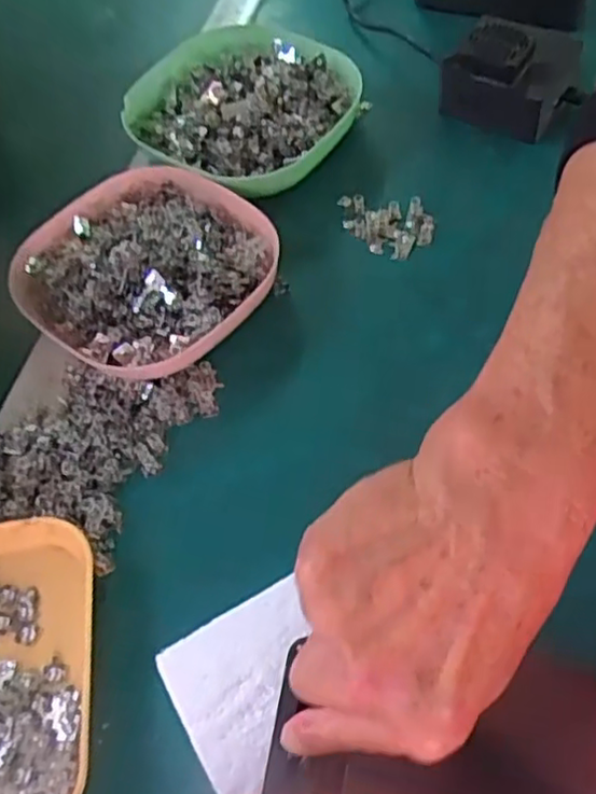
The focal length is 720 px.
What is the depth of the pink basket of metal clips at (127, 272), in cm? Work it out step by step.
Edges: (70, 355), (233, 193)
Actual span ≈ 13.2 cm
Span in the image = √((233 − 70)² + (355 − 193)²) = 230 px
Depth = focal length × actual span / span in the image = 720 × 13.2 / 230 = 41.3 cm
